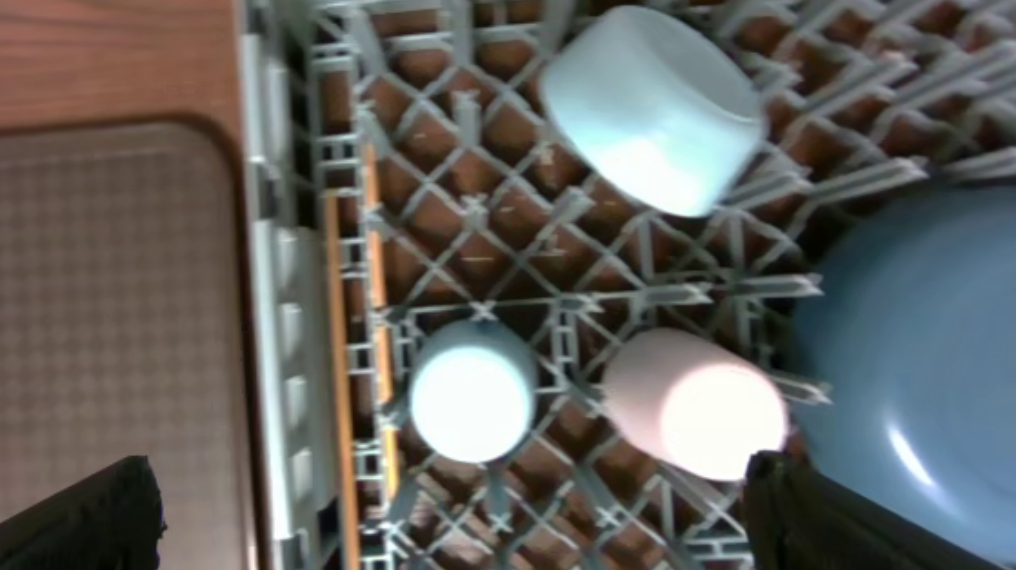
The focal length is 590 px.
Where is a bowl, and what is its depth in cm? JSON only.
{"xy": [651, 106], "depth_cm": 26.1}
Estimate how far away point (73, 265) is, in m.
0.40
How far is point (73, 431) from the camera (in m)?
0.40
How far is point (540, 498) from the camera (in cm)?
38.0
